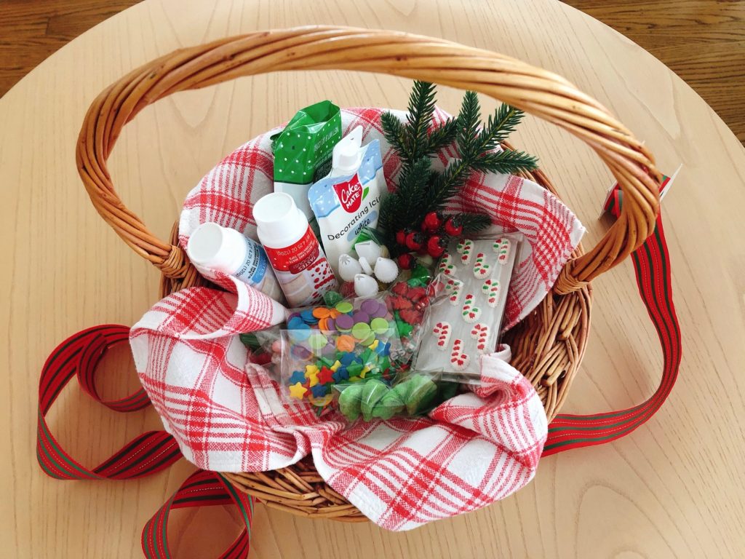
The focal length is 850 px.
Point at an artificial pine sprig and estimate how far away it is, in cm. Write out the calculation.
Location: (457, 172)
Endpoints: (378, 224), (508, 105)
Size in pixels = sqrt((508 - 378)**2 + (224 - 105)**2) = 176 px
Physical size ~ 14.4 cm
Depth = focal length * physical size / size in pixels = 850 * 14.4 / 176 = 69.5 cm
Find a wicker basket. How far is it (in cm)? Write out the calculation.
Location: (403, 58)
Endpoints: (86, 116), (635, 246)
Size in pixels = sqrt((635 - 86)**2 + (246 - 116)**2) = 564 px
Physical size ~ 36.9 cm
Depth = focal length * physical size / size in pixels = 850 * 36.9 / 564 = 55.6 cm
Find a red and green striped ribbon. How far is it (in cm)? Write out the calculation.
Location: (224, 493)
Endpoints: (36, 453), (680, 350)
Size in pixels = sqrt((680 - 36)**2 + (453 - 350)**2) = 652 px
Physical size ~ 53.0 cm
Depth = focal length * physical size / size in pixels = 850 * 53.0 / 652 = 69.1 cm
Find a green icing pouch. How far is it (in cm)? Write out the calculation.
Location: (305, 151)
Endpoints: (290, 194), (324, 100)
Size in pixels = sqrt((324 - 290)**2 + (194 - 100)**2) = 100 px
Physical size ~ 8.2 cm
Depth = focal length * physical size / size in pixels = 850 * 8.2 / 100 = 69.7 cm
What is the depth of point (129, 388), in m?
0.740
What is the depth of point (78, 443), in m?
0.719
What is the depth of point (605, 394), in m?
0.714
